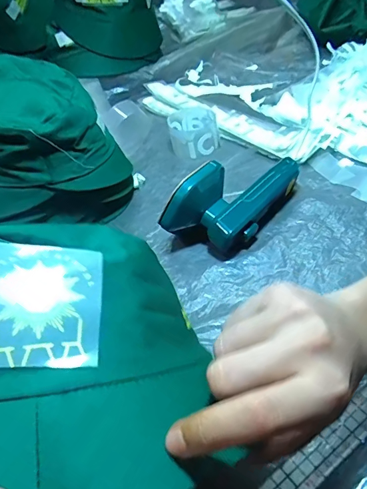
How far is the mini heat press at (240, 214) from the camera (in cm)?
47.1
